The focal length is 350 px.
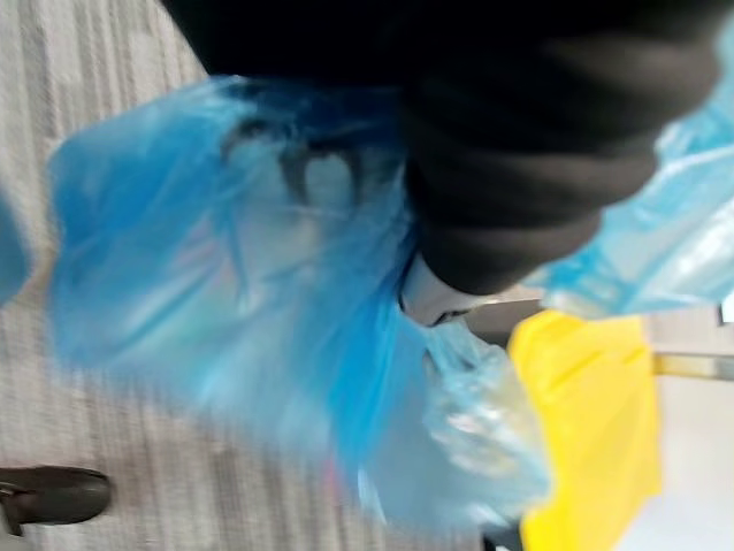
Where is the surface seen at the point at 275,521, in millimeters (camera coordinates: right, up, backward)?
(-151, -408, -570)

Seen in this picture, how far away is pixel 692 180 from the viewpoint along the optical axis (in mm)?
78

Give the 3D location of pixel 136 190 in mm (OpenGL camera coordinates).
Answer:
(-66, 24, -103)

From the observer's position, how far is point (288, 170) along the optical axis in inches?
3.98

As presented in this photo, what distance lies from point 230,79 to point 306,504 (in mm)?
682

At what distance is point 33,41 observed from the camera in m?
0.477

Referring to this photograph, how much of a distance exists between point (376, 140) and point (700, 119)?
0.070 metres

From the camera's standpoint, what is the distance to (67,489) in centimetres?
44.8

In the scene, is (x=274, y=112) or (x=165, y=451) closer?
(x=274, y=112)

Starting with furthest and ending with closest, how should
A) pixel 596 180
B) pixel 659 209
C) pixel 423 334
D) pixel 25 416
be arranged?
pixel 25 416 → pixel 423 334 → pixel 659 209 → pixel 596 180

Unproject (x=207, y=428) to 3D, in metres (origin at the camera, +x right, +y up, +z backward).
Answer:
(-0.246, -0.237, -0.540)

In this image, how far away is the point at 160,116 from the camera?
3.85 inches

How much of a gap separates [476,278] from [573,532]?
40.9cm

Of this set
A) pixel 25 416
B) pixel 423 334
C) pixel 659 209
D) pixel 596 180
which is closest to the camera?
pixel 596 180

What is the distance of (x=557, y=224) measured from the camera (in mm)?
54

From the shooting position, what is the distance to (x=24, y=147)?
0.463 meters

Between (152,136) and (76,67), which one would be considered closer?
(152,136)

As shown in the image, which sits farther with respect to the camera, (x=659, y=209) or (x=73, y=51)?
(x=73, y=51)

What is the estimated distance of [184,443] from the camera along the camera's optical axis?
524 millimetres

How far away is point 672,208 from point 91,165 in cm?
15.4

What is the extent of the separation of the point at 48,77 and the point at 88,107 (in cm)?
5.4

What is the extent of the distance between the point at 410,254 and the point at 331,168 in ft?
0.110

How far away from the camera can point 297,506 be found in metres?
0.589
